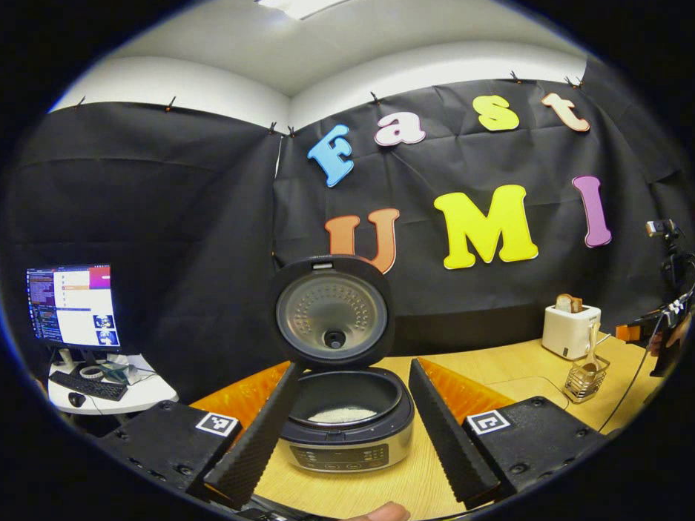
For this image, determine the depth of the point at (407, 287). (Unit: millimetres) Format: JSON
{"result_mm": 751}

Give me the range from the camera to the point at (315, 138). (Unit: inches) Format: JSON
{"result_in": 39.5}

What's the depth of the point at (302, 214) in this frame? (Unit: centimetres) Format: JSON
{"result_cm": 97.0}

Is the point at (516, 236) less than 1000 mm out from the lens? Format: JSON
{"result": true}

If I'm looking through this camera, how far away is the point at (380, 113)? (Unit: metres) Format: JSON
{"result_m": 0.852}

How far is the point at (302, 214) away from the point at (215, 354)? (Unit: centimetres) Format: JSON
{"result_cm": 75.5}

